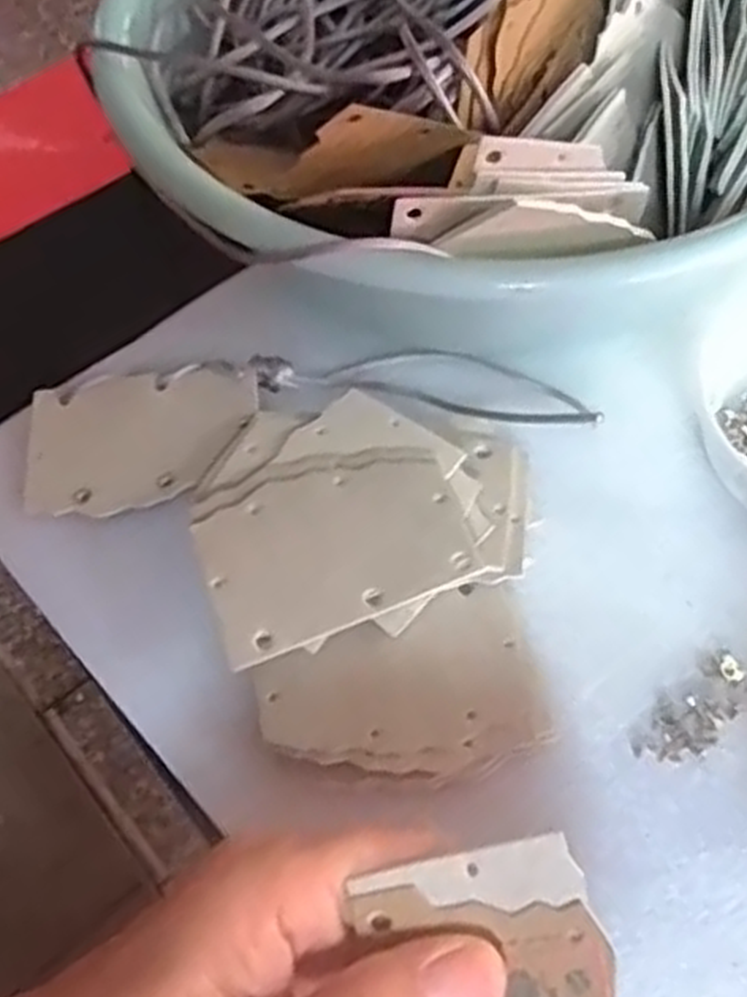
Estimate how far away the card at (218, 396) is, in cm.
36.7
